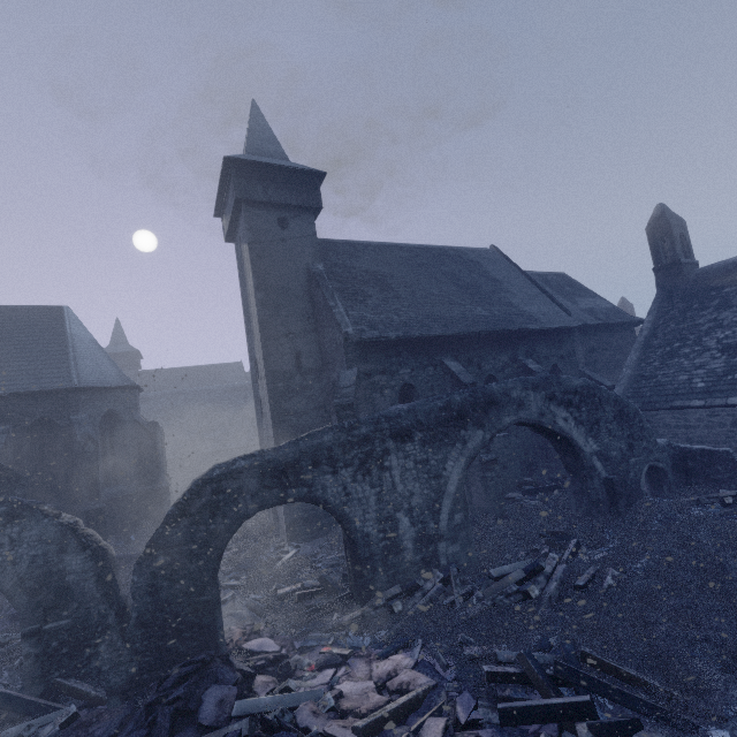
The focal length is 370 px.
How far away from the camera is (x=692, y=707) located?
489 cm

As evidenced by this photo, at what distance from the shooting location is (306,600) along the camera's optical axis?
8.87 meters

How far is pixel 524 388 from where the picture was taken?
431 inches

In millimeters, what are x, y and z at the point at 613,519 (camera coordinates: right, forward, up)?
(7289, 10977, -4511)

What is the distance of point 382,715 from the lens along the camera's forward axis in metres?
5.12

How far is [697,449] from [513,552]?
8.08m

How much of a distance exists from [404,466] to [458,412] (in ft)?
6.92

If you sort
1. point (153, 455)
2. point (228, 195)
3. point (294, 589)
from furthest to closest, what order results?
point (153, 455) → point (228, 195) → point (294, 589)

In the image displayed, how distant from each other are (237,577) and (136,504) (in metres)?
9.58

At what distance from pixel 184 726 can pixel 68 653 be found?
350 centimetres

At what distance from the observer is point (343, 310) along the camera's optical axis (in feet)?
46.5

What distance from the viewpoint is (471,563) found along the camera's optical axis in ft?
31.3

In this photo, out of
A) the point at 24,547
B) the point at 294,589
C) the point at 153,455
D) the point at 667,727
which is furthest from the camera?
the point at 153,455

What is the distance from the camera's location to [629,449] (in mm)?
12180

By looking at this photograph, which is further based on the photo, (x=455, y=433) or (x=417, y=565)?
(x=455, y=433)

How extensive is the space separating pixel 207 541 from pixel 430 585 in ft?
16.6

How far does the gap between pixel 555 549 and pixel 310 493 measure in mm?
6703

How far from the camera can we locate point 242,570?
1181 centimetres

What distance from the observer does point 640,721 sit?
4996mm

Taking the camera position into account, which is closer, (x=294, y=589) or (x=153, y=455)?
(x=294, y=589)

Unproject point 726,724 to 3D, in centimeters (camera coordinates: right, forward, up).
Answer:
(462, 476, -461)

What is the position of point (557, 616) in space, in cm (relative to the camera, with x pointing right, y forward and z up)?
(360, 700, -472)

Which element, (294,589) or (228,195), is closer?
(294,589)
